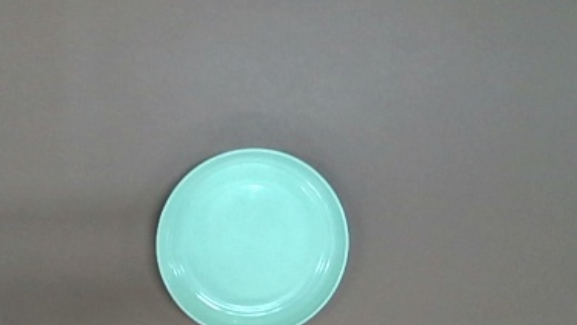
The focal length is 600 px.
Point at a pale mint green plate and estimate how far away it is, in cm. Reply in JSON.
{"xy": [253, 224], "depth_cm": 63.3}
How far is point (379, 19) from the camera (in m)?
0.615
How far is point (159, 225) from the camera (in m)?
0.611
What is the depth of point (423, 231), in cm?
64.1
